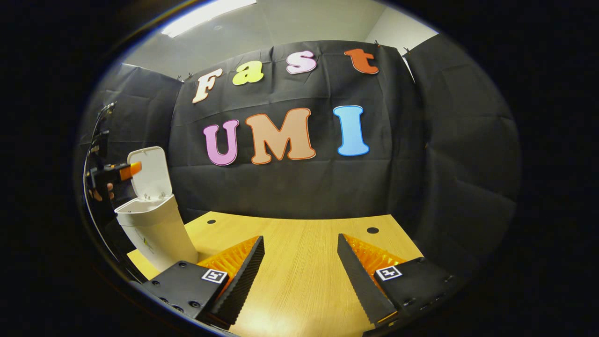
the point at <208, 189> depth: 0.971 m.
camera range to the point at <356, 82>: 0.626 m.
est. distance the point at <388, 118> to the point at <346, 98>: 0.249 m.
the point at <346, 98> distance to camera: 0.663 m.
the point at <351, 92> → the point at <361, 178> length: 0.525 m.
true distance the point at <356, 82> to the point at <208, 189>: 1.214 m.
